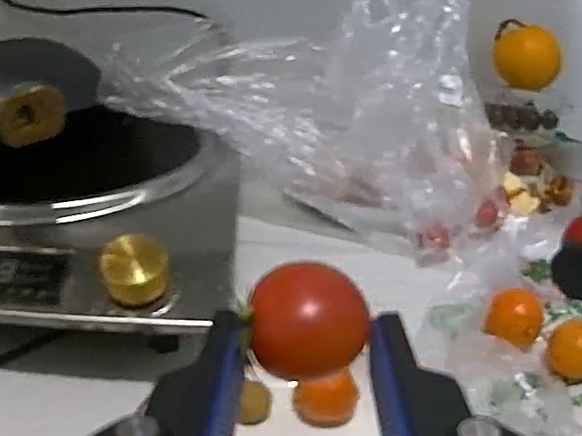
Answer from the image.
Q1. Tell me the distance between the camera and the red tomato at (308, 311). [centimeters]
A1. 11.0

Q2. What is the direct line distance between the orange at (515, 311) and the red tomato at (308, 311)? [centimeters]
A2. 29.6

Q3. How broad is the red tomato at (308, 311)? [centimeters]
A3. 2.6

